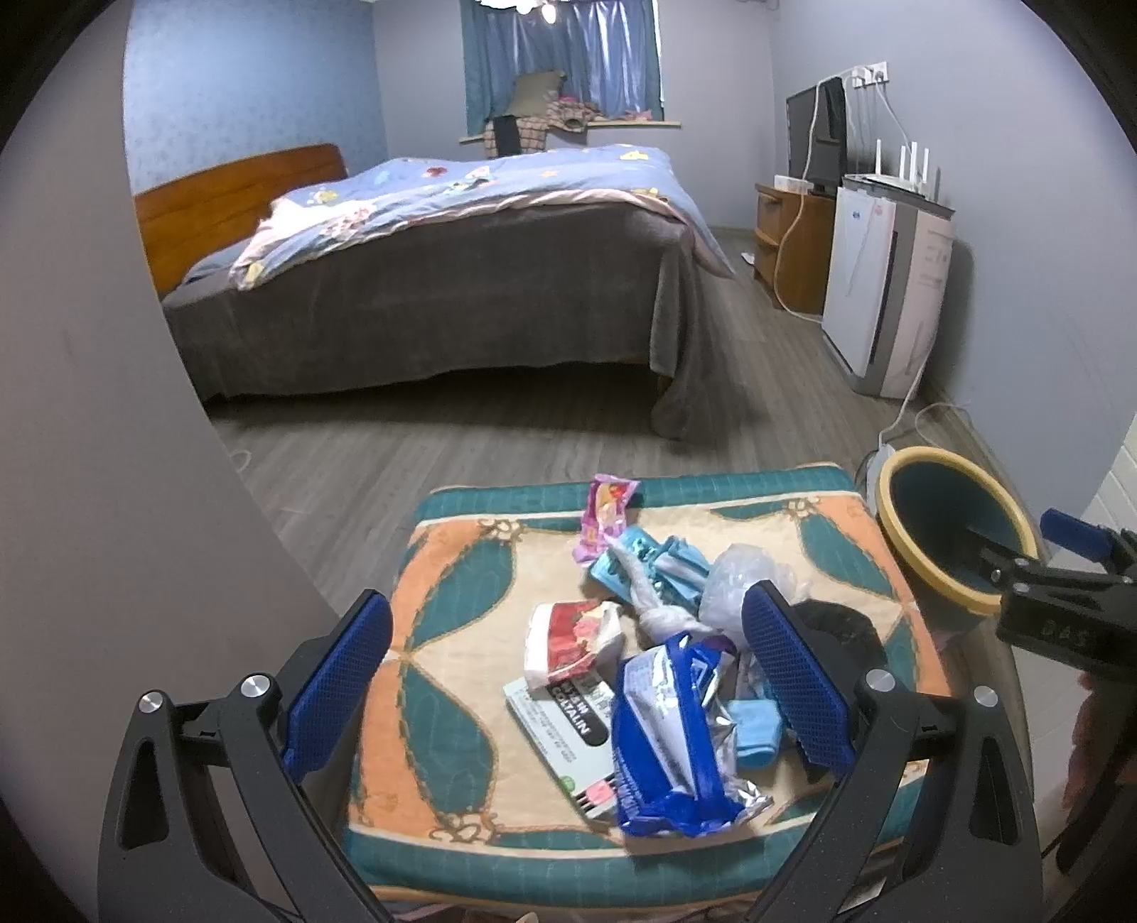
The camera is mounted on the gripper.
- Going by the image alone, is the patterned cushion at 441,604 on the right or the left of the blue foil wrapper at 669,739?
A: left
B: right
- A
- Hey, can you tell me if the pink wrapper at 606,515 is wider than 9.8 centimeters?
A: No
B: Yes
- A
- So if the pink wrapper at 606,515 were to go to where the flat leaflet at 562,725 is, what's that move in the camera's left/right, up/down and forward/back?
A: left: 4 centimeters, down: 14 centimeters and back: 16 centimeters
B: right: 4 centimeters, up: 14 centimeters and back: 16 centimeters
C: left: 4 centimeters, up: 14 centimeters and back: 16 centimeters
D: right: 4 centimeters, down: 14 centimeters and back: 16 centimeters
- A
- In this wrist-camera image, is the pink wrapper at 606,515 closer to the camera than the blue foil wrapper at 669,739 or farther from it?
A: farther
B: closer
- A
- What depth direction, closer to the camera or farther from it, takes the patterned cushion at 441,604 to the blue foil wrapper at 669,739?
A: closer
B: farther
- A
